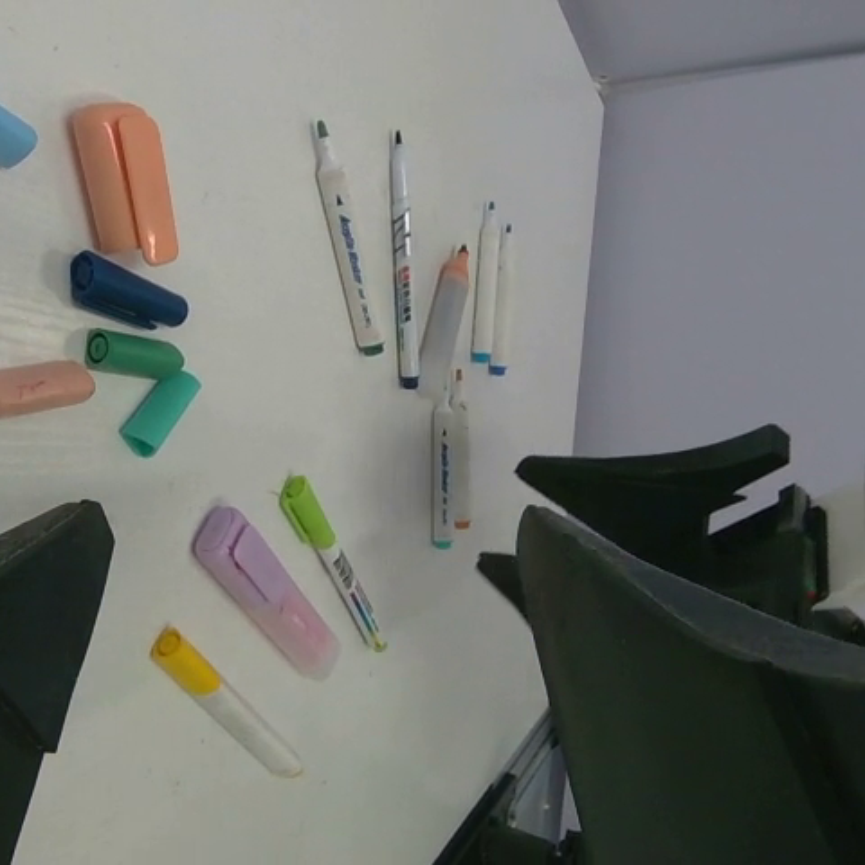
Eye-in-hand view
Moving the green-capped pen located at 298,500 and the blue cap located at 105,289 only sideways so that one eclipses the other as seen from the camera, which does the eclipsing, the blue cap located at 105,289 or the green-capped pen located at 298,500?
the blue cap
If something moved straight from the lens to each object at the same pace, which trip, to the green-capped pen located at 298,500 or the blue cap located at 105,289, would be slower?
the green-capped pen
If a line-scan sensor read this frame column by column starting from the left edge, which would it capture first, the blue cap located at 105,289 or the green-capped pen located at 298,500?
the blue cap
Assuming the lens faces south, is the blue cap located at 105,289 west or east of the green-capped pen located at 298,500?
east
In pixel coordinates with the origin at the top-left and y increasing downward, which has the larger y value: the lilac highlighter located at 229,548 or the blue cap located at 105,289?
the lilac highlighter
